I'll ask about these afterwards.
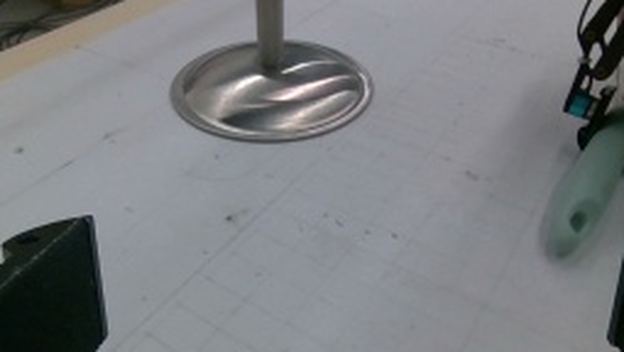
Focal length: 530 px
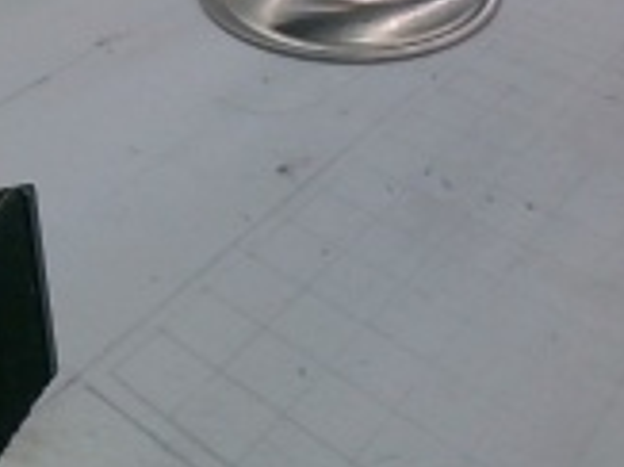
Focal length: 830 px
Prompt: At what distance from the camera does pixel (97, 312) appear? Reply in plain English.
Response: The depth is 25.9 centimeters.

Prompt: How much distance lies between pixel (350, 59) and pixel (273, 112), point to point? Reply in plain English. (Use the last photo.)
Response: Around 4.8 centimeters, point to point.

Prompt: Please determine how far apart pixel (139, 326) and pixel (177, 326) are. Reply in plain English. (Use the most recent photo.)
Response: Around 1.1 centimeters, point to point.

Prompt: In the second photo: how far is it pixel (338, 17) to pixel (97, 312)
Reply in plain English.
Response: Just about 18.4 centimeters.

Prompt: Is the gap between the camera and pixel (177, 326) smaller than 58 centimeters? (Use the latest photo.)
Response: Yep.

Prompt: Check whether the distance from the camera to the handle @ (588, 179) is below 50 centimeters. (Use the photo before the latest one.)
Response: Yep.

